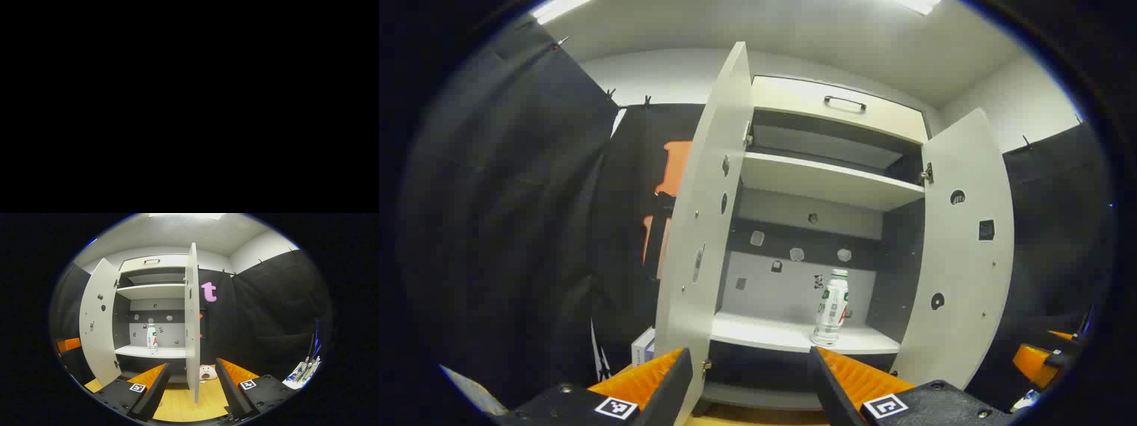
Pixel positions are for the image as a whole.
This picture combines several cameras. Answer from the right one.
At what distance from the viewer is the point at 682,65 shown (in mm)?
1149

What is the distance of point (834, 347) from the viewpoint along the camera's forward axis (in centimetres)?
42.7

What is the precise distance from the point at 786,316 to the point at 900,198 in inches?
21.18

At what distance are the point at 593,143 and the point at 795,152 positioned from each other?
864mm

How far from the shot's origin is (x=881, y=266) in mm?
684

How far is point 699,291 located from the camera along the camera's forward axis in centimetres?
31.5

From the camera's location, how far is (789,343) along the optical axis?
0.435 meters

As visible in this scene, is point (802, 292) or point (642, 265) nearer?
point (802, 292)

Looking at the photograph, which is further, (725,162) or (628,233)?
(628,233)

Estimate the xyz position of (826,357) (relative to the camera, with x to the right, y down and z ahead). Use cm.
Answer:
(4.4, 10.0, 11.9)

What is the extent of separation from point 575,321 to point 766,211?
932 millimetres

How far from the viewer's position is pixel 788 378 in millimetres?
497

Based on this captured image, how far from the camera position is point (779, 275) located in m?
0.725

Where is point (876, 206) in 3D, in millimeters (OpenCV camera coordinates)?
(390, -34, 721)

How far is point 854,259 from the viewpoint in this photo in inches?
28.76

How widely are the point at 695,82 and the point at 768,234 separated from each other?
3.451 feet
